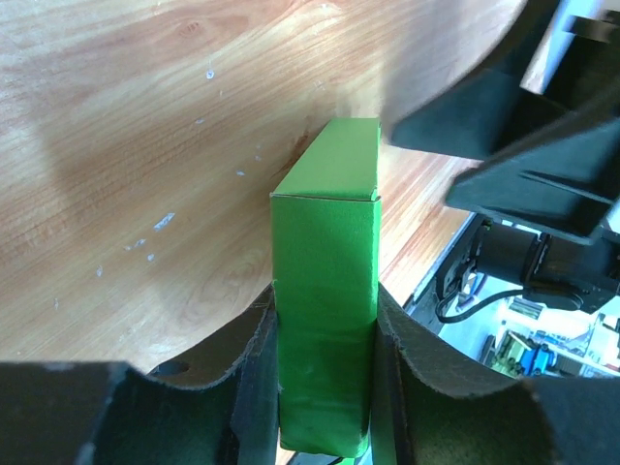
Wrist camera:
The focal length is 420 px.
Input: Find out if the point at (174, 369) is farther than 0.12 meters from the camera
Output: No
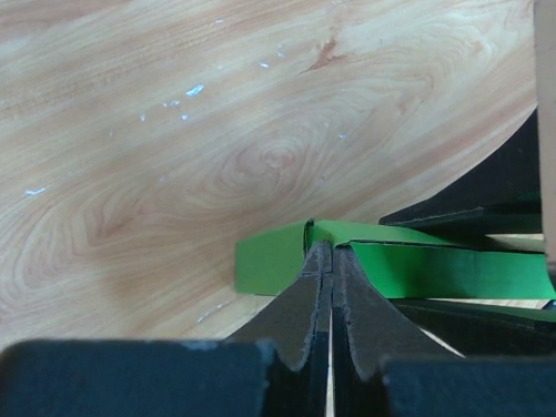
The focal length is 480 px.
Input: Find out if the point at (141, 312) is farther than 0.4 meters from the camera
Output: No
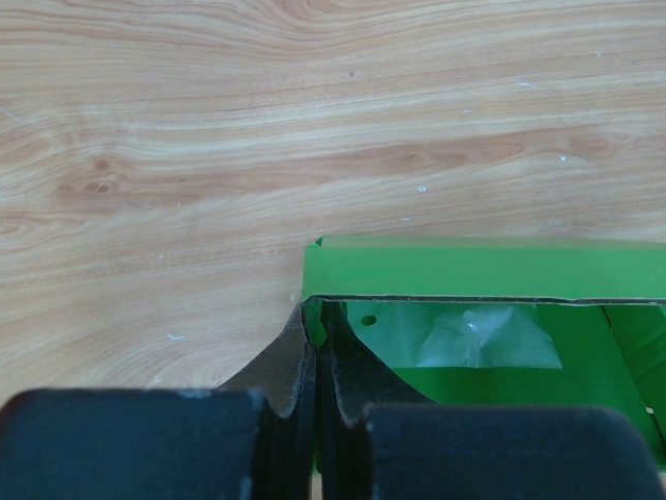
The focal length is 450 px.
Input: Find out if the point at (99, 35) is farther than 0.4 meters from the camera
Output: No
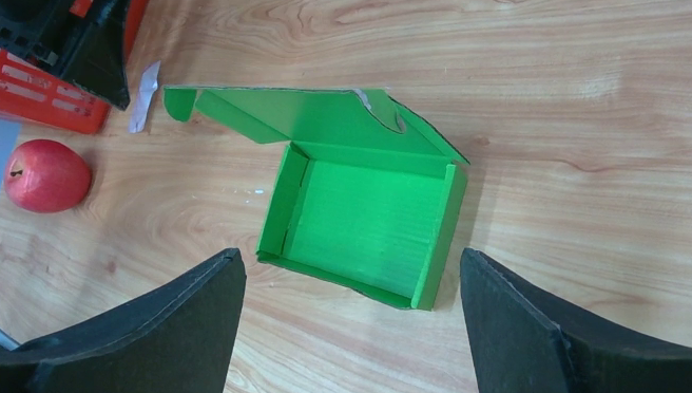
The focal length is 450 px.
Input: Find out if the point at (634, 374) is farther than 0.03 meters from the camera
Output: Yes
